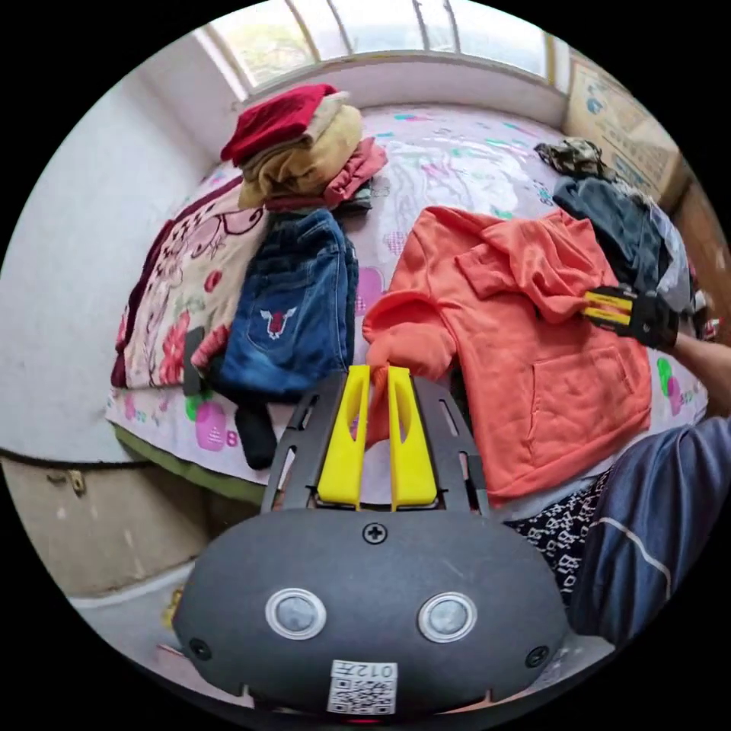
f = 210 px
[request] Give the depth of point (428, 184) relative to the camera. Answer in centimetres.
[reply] The camera is 53.9 centimetres from point (428, 184).
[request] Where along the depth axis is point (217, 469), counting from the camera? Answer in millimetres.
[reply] 474 millimetres.
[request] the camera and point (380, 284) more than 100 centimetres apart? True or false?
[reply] False.
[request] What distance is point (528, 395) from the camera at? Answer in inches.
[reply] Point (528, 395) sits about 13.7 inches away.
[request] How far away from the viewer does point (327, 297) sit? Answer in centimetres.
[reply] It's 40.1 centimetres away.
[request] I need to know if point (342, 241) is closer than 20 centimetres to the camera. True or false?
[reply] False.
